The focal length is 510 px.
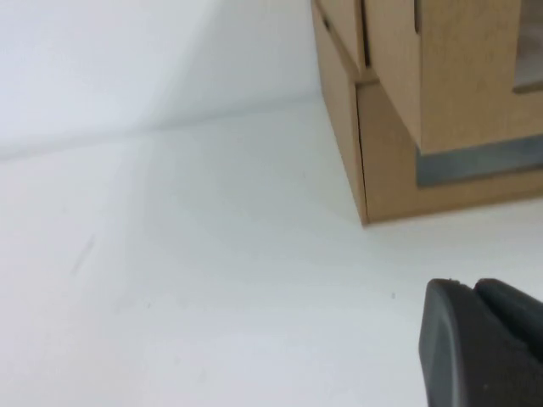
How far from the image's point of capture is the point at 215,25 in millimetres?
620

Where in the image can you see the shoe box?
[399, 170]

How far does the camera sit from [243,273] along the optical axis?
430 mm

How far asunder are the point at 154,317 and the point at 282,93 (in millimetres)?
365

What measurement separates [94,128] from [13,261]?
0.236 metres

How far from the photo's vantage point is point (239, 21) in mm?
618

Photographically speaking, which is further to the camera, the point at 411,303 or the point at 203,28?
the point at 203,28

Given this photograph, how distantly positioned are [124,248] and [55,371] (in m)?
0.137

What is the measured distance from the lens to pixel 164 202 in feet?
1.794

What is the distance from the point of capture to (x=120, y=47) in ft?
2.073

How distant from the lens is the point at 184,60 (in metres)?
0.643

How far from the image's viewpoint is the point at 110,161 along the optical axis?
65.4 cm

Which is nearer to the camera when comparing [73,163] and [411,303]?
[411,303]

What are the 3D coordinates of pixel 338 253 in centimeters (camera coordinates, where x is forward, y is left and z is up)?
(42.6, -5.3, -3.8)

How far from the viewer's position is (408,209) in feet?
1.447

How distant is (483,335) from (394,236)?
34.6cm

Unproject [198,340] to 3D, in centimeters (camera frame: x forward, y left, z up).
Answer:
(38.2, 5.5, -9.7)
